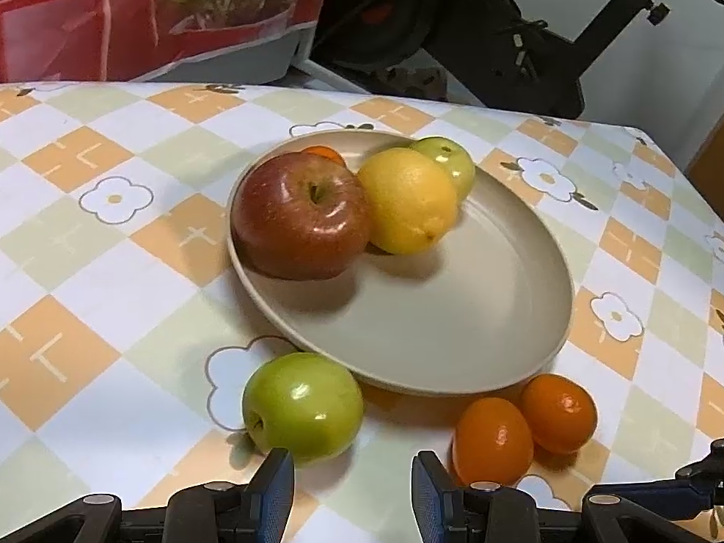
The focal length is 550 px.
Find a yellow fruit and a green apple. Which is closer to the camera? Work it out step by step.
Yellow fruit: at (411, 196), depth ≈ 27.0 cm
Green apple: at (301, 401), depth ≈ 19.9 cm
Compare the depths: 19.9 < 27.0
Closer to the camera: green apple
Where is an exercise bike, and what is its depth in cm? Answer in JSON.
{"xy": [391, 4], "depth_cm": 114.2}
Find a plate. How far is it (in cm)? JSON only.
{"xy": [477, 312], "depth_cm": 30.0}
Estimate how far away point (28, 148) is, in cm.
30.2
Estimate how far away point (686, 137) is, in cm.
117.4
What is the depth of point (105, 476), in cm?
20.1
